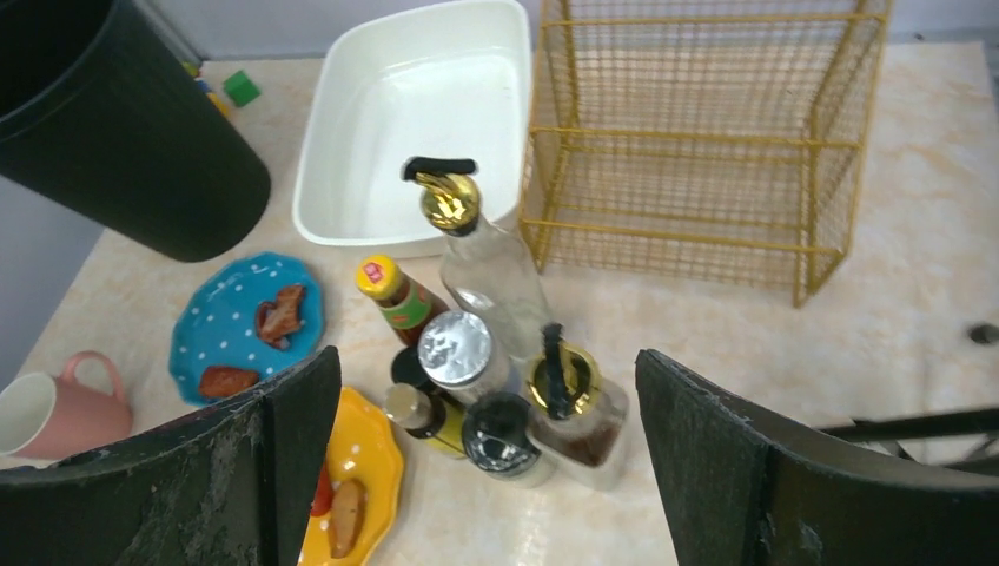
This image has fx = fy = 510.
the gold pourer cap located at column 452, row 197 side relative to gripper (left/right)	left
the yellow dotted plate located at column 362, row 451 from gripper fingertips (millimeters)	407
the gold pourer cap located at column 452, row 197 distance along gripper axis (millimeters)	146
